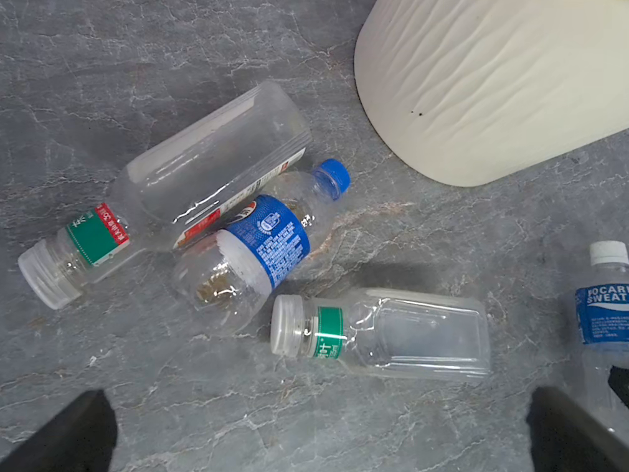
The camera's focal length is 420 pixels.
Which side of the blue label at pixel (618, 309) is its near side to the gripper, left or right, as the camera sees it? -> left
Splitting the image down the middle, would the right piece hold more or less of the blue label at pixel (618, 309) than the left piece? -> more
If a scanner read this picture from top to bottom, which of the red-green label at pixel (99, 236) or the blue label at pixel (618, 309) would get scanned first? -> the red-green label
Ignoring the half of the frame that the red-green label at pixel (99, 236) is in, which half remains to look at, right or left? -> right
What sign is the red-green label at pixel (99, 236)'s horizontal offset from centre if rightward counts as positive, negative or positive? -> negative
